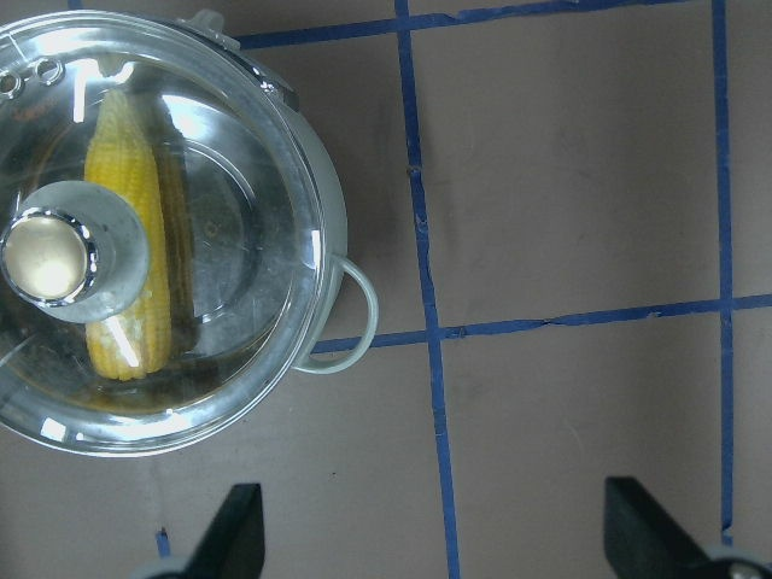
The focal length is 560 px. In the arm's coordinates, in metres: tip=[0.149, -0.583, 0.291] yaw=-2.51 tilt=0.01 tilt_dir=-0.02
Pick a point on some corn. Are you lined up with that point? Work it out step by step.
Corn: at (147, 314)
Going straight down, the gripper lands at: (407, 330)
Error right in the image ≈ -0.159 m
Error up in the image ≈ 0.031 m
Image right, in the arm's axes = (cos(yaw), sin(yaw)) = (cos(-2.51), sin(-2.51)) = (-0.807, -0.590)
Image up, in the arm's axes = (-sin(yaw), cos(yaw)) = (0.590, -0.807)
Move = error right × image right + error up × image up = -0.159 × (-0.807, -0.590) + 0.031 × (0.590, -0.807) = (0.147, 0.069) m
New position = tip + move = (0.149, -0.583) + (0.147, 0.069) = (0.296, -0.514) m
Length of the move = √(0.147² + 0.069²) = 0.162 m
Lined up (within 0.02 m)? 0.162 ≥ 0.02, so no
